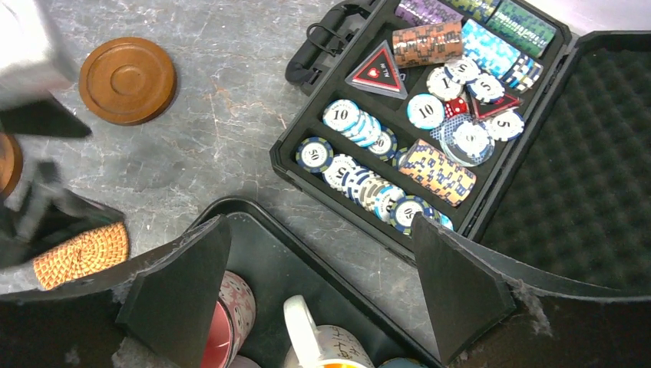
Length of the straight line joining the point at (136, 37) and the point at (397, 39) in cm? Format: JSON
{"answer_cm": 31}

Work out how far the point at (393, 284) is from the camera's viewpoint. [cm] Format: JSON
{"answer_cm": 37}

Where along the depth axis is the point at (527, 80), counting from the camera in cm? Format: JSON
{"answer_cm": 35}

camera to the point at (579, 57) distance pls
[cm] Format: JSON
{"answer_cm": 37}

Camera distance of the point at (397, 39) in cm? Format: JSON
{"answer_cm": 35}

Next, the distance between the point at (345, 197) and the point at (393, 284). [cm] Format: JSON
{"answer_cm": 12}

